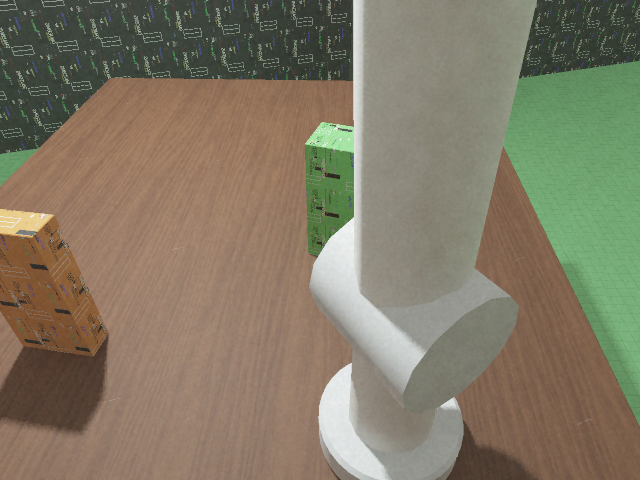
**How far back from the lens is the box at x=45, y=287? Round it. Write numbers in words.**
Forty-seven centimetres.

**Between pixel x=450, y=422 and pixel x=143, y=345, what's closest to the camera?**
Pixel x=450, y=422.

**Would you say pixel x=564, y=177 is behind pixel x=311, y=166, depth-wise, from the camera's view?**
Yes.

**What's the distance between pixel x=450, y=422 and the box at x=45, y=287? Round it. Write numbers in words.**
Forty-one centimetres.

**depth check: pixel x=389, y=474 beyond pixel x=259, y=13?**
No.

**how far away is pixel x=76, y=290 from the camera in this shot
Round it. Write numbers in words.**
Fifty centimetres.

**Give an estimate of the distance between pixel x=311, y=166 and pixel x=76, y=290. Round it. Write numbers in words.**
Twenty-nine centimetres.

